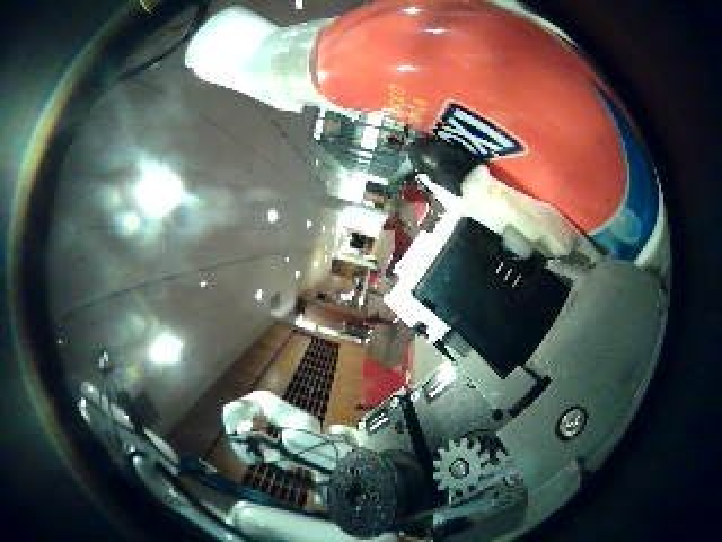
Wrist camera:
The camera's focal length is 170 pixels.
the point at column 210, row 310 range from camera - 2.1m
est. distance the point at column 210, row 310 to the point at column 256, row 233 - 1.5m
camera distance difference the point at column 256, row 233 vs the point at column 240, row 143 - 1.1m
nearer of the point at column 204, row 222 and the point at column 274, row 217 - The point at column 204, row 222
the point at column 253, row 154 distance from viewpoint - 2.1m
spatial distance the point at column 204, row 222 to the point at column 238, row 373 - 2.8m
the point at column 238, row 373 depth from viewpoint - 2.5m
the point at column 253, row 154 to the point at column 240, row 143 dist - 0.3m
